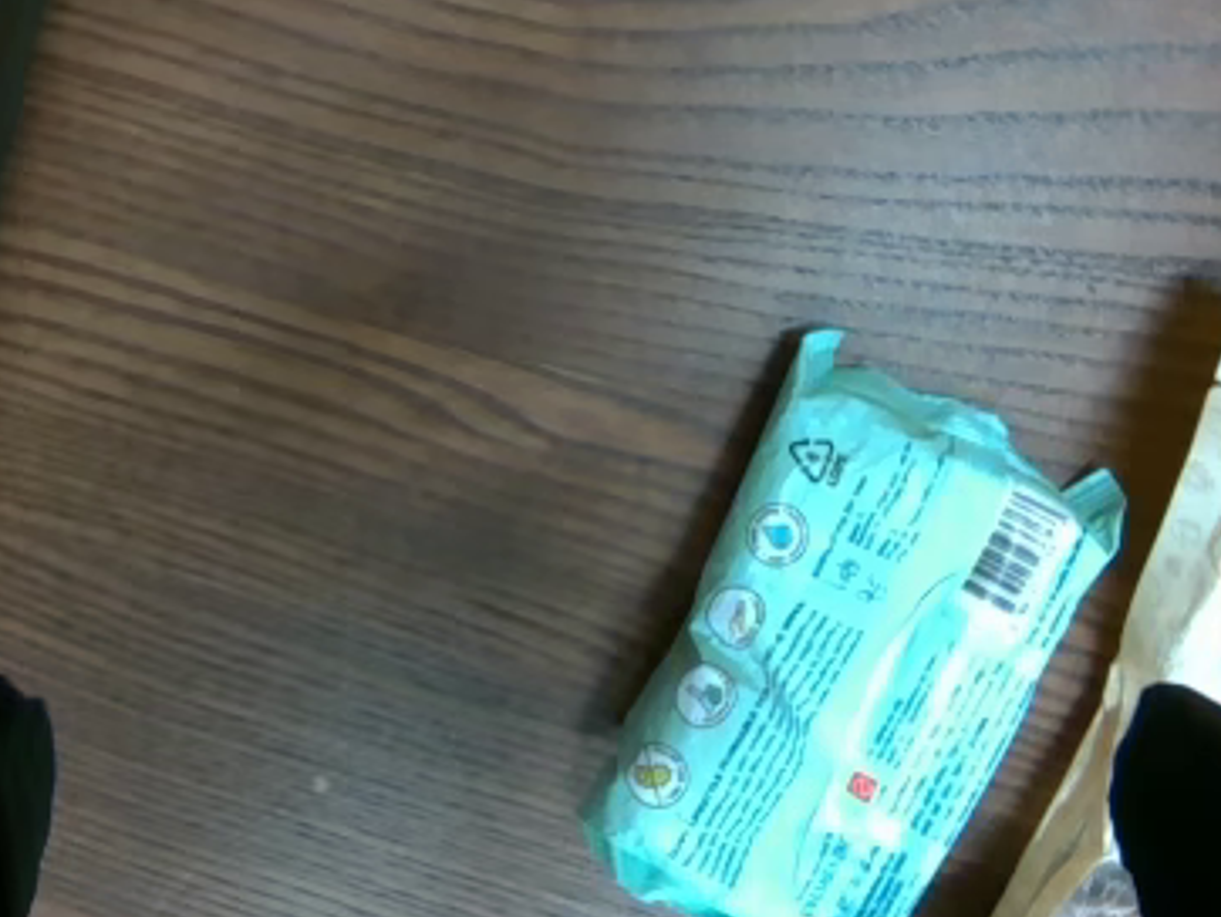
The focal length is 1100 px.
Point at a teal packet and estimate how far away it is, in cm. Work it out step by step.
Position in the image: (821, 723)
Opposite edges: (699, 593), (1003, 754)
Size in pixels = sqrt((1003 - 699)^2 + (754 - 593)^2) = 344 px
Real size ≈ 7.2 cm
Depth = focal length * real size / size in pixels = 1100 * 7.2 / 344 = 23.0 cm
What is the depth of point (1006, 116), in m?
0.240
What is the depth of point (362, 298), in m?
0.253
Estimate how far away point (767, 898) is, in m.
0.227
